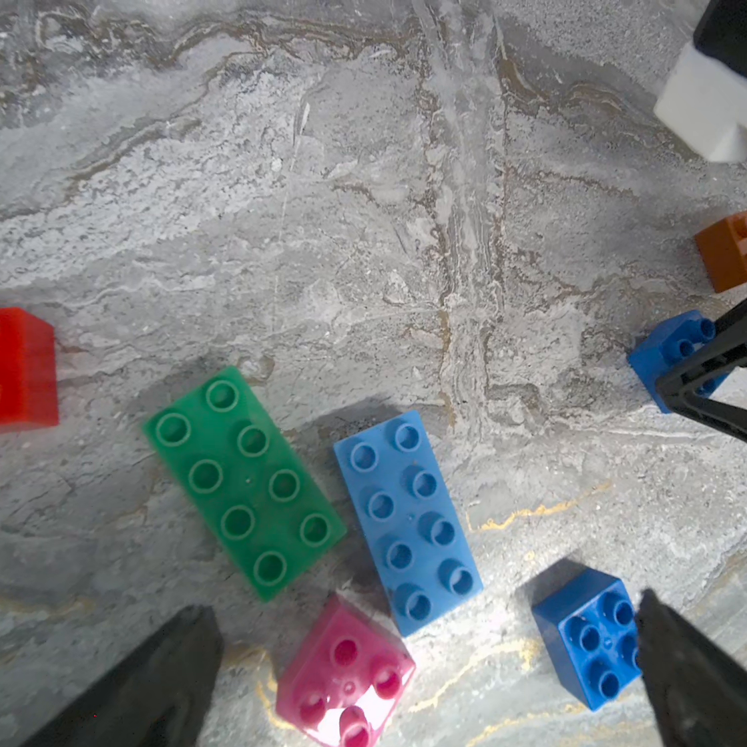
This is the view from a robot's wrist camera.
Q1. If the long green brick at 243,482 tows the light-blue brick at 407,519 behind it, which way is the pair heading in the image, right or left?
A) left
B) right
A1. A) left

Q2. If I exchange the positions of the long green brick at 243,482 and the light-blue brick at 407,519, which way does the long green brick at 243,482 travel in this photo, left or right?
A) right
B) left
A2. A) right

